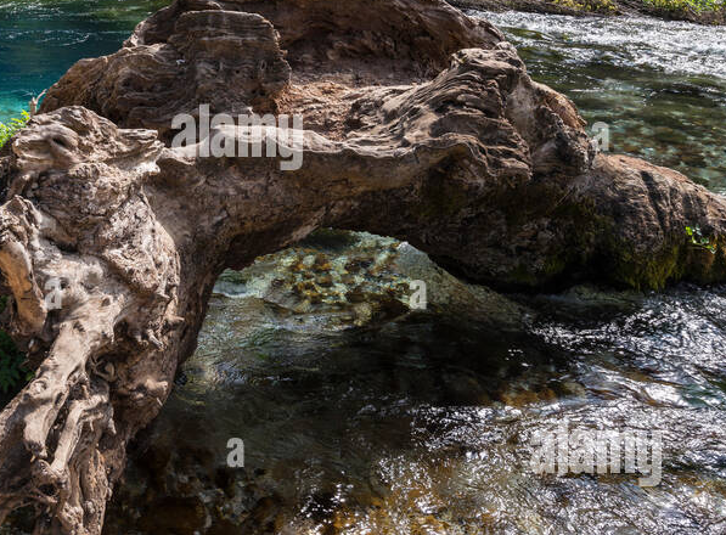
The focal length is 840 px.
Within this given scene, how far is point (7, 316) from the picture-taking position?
327 centimetres

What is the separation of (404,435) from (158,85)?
2.28 meters

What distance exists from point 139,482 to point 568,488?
6.46ft

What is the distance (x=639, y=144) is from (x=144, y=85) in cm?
610

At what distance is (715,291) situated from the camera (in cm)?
624

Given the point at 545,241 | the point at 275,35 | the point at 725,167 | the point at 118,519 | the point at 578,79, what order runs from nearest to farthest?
the point at 118,519 < the point at 275,35 < the point at 545,241 < the point at 725,167 < the point at 578,79

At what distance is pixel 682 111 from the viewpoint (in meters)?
10.4

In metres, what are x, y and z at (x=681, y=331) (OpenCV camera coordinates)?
(1.96, 0.38, 5.74)

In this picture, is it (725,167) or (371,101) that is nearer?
(371,101)

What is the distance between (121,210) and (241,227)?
3.06 ft

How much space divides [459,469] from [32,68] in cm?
911

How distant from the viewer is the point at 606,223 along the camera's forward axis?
584 cm

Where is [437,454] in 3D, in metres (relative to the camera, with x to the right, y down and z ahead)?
(0.34, 0.90, 4.30)

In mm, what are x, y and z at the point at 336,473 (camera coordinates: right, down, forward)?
(-144, 951, 4051)

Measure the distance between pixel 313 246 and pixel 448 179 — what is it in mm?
1865

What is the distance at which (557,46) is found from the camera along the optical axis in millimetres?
12921

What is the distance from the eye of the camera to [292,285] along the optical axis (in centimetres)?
585

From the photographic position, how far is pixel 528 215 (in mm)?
5540

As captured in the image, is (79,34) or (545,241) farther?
(79,34)

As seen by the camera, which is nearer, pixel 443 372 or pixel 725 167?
pixel 443 372

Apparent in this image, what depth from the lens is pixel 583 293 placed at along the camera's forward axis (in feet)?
19.9

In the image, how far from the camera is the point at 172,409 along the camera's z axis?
14.2 feet

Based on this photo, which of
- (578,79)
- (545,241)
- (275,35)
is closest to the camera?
(275,35)
